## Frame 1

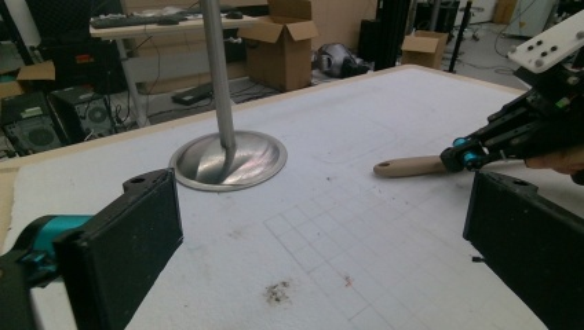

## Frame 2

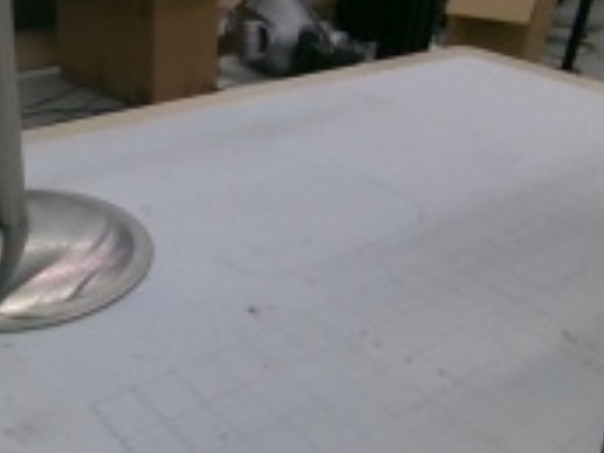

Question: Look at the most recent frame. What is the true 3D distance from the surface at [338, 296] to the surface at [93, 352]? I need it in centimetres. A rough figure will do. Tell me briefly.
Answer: About 13 centimeters, straight-line.

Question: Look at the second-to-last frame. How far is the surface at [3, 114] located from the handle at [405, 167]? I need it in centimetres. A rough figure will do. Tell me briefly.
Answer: Looks like 167 centimeters.

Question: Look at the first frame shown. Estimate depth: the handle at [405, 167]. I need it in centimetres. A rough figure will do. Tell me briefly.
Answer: 34 centimeters.

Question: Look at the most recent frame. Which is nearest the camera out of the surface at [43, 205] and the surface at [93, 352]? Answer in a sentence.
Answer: The nearer one is the surface at [93, 352].

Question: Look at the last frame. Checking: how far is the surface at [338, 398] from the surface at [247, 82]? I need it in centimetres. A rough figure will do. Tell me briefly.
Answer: Estimated: 245 centimeters.

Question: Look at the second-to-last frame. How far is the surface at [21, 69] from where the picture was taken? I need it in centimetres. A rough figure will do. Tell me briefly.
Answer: About 215 centimeters.

